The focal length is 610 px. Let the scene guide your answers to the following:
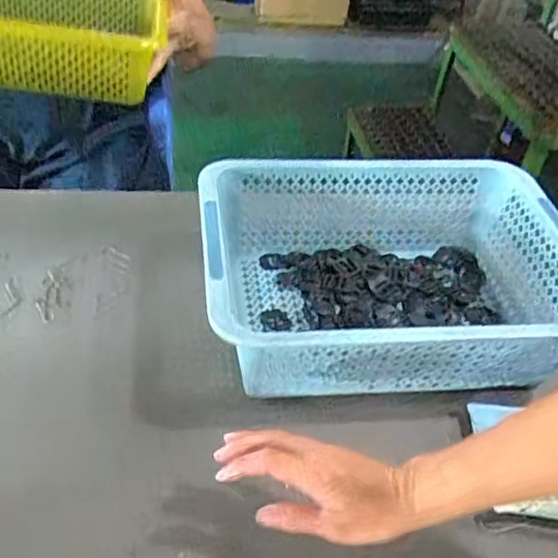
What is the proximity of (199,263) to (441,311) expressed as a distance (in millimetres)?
301

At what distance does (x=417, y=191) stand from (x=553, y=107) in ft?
6.82

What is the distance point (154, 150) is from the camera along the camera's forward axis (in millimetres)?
1251

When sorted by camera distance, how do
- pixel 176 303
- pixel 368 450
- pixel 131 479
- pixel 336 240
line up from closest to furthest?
pixel 131 479 → pixel 368 450 → pixel 176 303 → pixel 336 240

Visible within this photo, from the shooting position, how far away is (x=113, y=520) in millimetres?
483

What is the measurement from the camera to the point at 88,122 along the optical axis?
3.561 feet

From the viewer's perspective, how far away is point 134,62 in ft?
2.51

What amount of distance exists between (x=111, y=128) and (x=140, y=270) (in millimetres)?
494

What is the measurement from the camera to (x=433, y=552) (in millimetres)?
499

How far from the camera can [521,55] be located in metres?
2.46

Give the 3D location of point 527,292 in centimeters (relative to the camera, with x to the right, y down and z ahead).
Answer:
(28.3, 1.7, 71.8)

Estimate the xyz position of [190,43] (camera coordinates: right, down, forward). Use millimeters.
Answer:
(-145, -377, 1016)

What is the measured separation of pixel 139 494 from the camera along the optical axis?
506 mm

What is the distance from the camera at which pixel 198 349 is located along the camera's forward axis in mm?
660

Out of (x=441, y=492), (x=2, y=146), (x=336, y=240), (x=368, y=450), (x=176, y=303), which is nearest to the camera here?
(x=441, y=492)

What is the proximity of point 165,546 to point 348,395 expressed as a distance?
239mm

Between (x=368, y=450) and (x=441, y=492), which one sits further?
(x=368, y=450)

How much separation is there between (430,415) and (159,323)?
30.9 centimetres

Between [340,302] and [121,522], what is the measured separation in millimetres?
360

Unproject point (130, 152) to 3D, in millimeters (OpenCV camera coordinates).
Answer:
(-298, -249, 1227)

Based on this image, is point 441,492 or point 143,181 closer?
point 441,492

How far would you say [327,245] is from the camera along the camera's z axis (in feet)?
2.62

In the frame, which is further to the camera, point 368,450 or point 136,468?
point 368,450
